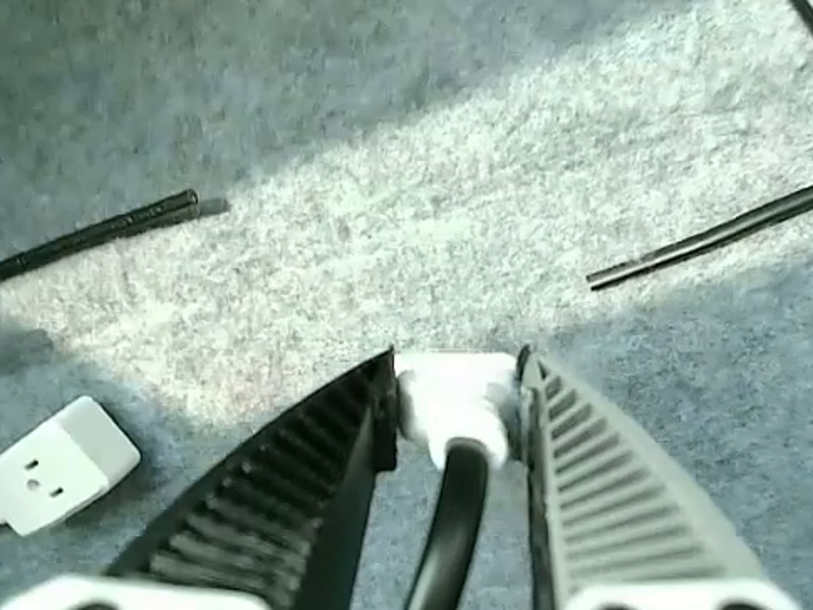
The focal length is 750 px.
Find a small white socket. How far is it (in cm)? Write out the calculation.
Pixel: (57, 463)
Opposite edges: (26, 434), (81, 508)
Size in the image = sqrt((81 - 26)^2 + (508 - 434)^2) = 92 px
True size: about 2.9 cm
Distance = focal length * true size / size in the image = 750 * 2.9 / 92 = 23.6 cm
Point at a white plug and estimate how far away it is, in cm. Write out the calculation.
Pixel: (453, 399)
Opposite edges: (401, 410), (517, 410)
Size in the image = 517 - 401 = 116 px
True size: about 2.0 cm
Distance = focal length * true size / size in the image = 750 * 2.0 / 116 = 12.9 cm
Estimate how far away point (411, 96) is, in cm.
22.2
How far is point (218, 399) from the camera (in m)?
0.252
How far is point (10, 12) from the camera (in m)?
0.229
